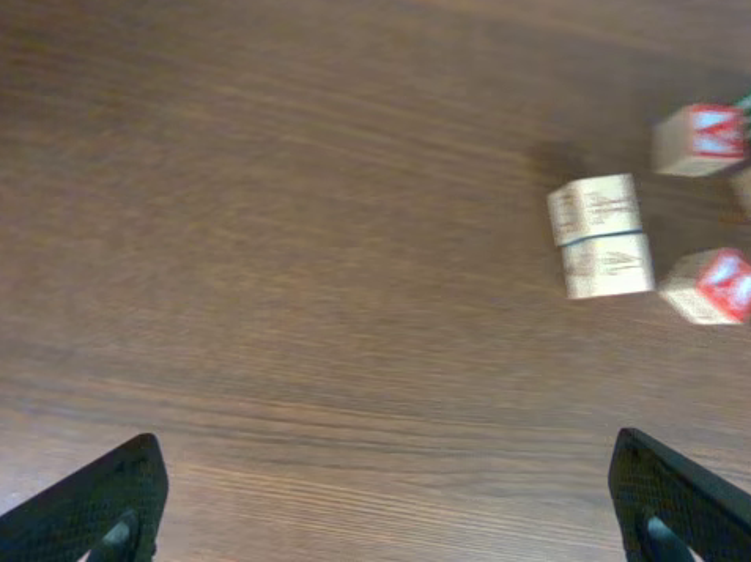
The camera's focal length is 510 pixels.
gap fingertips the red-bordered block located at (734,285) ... 253 millimetres
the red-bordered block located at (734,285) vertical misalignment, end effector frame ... 49 millimetres down
